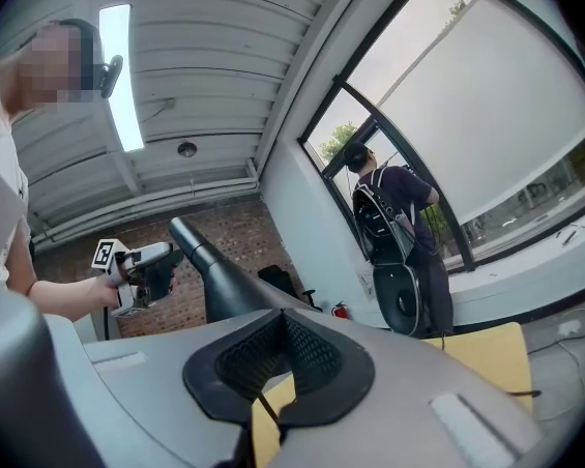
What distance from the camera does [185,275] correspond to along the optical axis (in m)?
1.774

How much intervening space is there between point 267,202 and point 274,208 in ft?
0.807

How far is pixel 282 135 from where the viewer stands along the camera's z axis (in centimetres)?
183.6

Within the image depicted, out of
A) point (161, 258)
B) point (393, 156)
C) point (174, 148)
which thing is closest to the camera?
point (161, 258)

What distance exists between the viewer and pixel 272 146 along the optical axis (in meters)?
2.083

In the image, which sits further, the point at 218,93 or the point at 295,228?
the point at 295,228

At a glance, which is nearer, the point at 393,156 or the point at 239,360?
the point at 239,360

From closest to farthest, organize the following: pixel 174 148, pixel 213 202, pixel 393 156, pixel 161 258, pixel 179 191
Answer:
pixel 161 258, pixel 393 156, pixel 174 148, pixel 179 191, pixel 213 202

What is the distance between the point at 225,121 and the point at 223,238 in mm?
1591

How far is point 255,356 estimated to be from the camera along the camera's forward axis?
0.077 m

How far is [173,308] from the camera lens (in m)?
1.559

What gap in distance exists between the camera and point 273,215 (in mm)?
2598

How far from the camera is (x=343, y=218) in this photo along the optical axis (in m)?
1.742

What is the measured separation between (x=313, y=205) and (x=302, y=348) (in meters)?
1.753

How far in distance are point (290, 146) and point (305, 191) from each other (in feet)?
2.167

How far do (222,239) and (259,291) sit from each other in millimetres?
2244

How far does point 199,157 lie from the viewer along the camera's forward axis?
1845 millimetres

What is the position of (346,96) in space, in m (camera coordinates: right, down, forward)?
(0.594, -1.462, 1.300)

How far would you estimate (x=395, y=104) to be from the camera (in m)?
0.969

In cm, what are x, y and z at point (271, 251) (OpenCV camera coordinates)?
(-32.6, 27.1, 243.1)

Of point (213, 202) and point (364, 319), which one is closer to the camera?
point (364, 319)

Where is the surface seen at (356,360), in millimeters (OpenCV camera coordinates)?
(33, 64, 64)

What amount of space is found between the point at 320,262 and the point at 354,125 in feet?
5.296
